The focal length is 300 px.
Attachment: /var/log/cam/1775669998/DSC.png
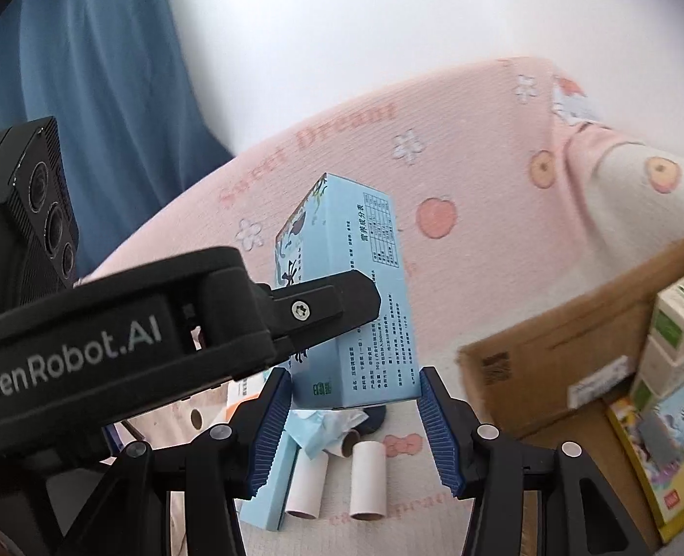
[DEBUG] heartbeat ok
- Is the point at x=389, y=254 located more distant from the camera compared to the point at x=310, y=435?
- nope
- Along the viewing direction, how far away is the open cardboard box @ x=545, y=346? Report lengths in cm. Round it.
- 22 centimetres
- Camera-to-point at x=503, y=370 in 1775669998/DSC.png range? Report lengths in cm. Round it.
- 24 centimetres
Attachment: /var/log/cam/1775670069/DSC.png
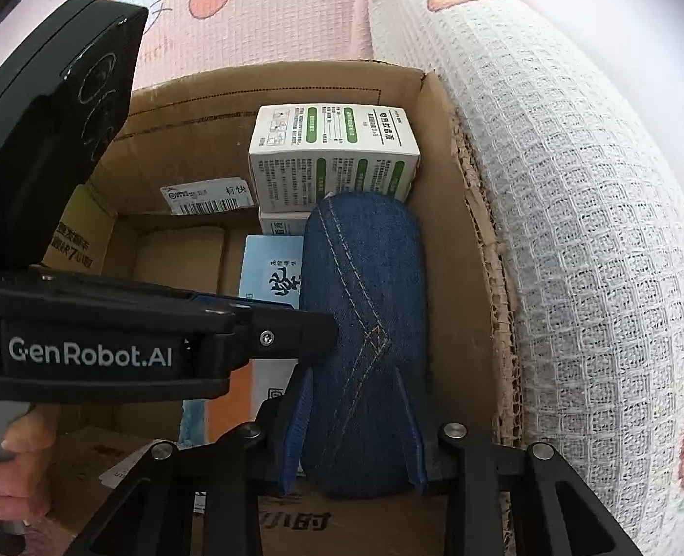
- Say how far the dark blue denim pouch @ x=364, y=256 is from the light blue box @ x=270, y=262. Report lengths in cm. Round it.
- 6 centimetres
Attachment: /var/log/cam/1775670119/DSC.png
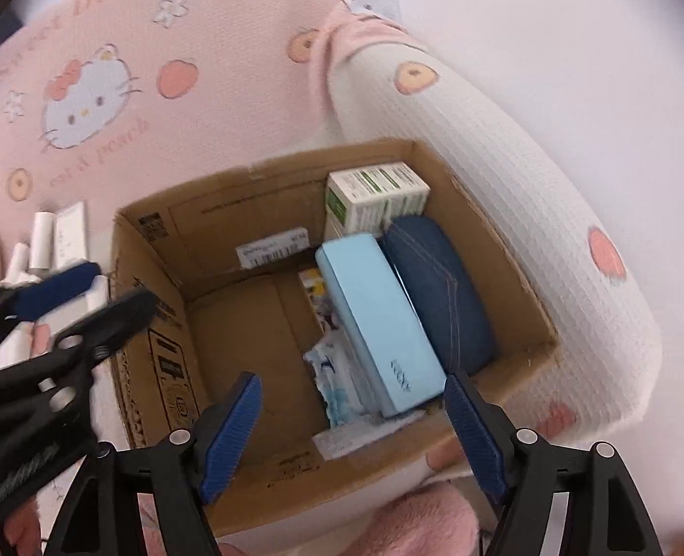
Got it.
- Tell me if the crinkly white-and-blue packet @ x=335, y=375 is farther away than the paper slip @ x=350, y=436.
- yep
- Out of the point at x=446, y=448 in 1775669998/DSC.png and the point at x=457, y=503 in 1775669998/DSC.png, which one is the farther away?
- the point at x=457, y=503 in 1775669998/DSC.png
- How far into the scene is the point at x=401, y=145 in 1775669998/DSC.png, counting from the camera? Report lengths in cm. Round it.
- 46 centimetres
